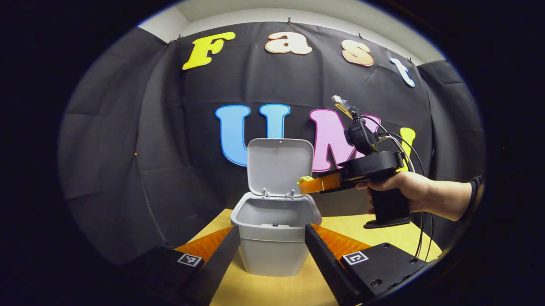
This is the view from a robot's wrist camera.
In terms of distance to the camera, between the point at (257, 252) and the point at (174, 72) the larger belongs to the point at (174, 72).
The 3D distance between the point at (239, 113) and the point at (174, 72) comes to 53.6 centimetres.
Seen from the camera, the point at (215, 98) lies at a depth of 59.1 centimetres.
The image puts the point at (318, 93) at a depth of 57.1 centimetres.
The point at (215, 98) and the point at (364, 231) are 105.8 centimetres apart.
In camera coordinates, the point at (239, 113) has a depth of 59.7 centimetres.
